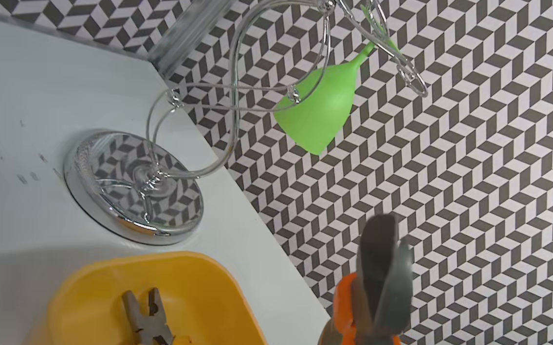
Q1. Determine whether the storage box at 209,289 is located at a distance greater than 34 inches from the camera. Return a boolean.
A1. False

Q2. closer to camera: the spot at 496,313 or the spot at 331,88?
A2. The spot at 331,88.

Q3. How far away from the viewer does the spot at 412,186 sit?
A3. 21.2 inches.

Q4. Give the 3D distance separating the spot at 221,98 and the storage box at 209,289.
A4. 15.2 inches.

